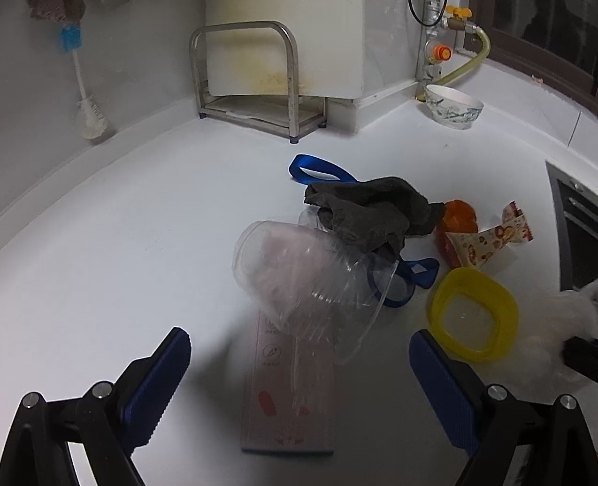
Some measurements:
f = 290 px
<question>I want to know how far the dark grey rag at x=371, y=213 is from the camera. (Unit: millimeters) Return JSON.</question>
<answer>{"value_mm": 194}</answer>
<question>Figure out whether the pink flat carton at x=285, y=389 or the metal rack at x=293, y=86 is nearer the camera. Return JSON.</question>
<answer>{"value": "pink flat carton"}</answer>
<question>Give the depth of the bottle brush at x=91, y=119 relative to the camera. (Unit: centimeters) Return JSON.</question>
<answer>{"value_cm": 30}</answer>
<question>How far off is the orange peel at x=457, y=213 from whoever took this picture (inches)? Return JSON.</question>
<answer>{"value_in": 9}</answer>
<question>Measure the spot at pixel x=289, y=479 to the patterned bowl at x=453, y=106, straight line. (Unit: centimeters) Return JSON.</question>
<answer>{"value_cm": 54}</answer>
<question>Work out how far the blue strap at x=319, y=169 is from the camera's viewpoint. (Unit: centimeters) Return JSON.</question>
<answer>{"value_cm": 29}</answer>
